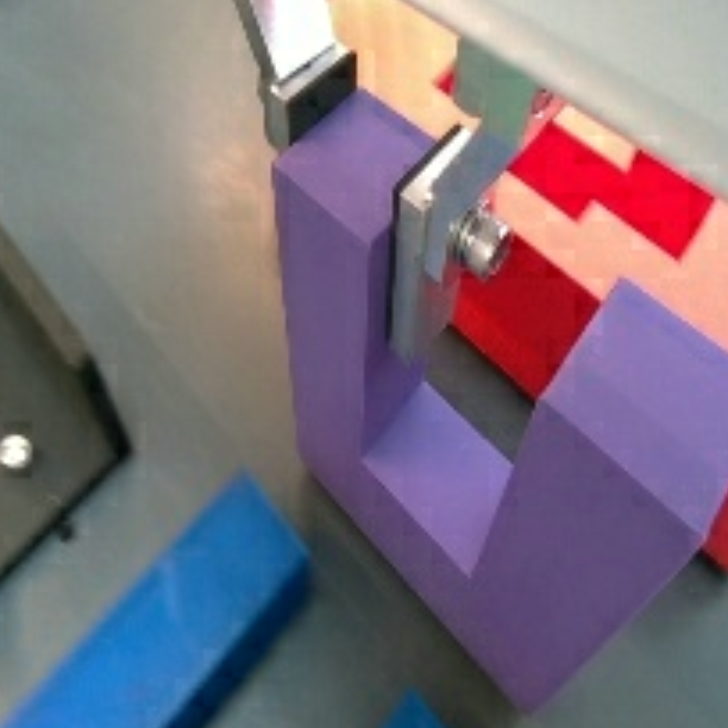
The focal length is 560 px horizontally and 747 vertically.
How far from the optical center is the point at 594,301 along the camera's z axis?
0.596ft

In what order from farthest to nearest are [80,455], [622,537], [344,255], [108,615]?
[80,455] → [108,615] → [344,255] → [622,537]

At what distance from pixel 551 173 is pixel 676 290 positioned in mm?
61

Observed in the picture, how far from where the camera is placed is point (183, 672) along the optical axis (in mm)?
145

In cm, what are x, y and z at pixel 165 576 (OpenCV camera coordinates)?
(-5.7, 4.6, 15.7)

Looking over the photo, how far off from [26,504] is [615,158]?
9.51 inches

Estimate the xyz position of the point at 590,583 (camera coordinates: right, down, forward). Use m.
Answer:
(0.049, 0.036, 0.121)

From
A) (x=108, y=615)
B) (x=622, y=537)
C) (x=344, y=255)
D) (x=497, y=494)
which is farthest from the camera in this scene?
(x=497, y=494)

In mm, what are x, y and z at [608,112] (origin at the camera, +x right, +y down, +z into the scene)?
(30, -23, 69)

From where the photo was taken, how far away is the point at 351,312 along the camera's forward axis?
13.9 cm

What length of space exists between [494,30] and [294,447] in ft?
0.507

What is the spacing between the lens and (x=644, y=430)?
10.2 centimetres

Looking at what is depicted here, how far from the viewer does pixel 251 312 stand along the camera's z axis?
0.238 metres

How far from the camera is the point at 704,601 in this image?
0.195 meters

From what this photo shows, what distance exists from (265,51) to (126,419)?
0.423ft

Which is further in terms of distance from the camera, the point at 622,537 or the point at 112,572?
the point at 112,572

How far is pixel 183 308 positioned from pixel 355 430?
10.5 centimetres

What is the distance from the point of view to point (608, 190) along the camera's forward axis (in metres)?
0.218

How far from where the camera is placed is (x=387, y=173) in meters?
0.131

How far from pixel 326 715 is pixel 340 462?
61mm

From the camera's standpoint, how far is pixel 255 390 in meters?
0.221

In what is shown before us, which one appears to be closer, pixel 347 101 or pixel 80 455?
pixel 347 101
